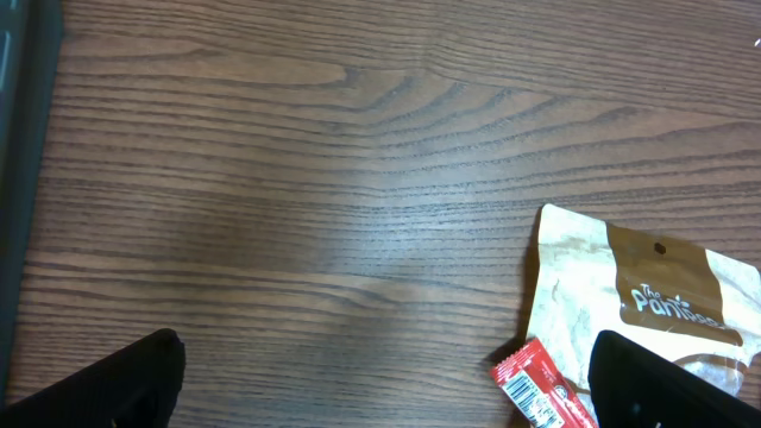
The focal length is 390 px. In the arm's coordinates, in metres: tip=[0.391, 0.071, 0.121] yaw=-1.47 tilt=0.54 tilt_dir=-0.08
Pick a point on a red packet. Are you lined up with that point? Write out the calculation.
Red packet: pixel (527, 375)
Going straight down, the gripper lands at: (356, 291)
Gap right in the image ≈ 0.094 m
Gap up in the image ≈ -0.045 m
Image right, in the arm's axes = (cos(yaw), sin(yaw)) = (cos(-1.47), sin(-1.47)) = (0.101, -0.995)
Image up, in the arm's axes = (-sin(yaw), cos(yaw)) = (0.995, 0.101)
Move = gap right × image right + gap up × image up = 0.094 × (0.101, -0.995) + (-0.045) × (0.995, 0.101) = (-0.035, -0.098) m
Target = tip + move = (0.391, 0.071) + (-0.035, -0.098) = (0.356, -0.027) m
Length of the move = √((-0.035)² + (-0.098)²) = 0.104 m
Lined up (within 0.02 m)? 0.104 ≥ 0.02, so no
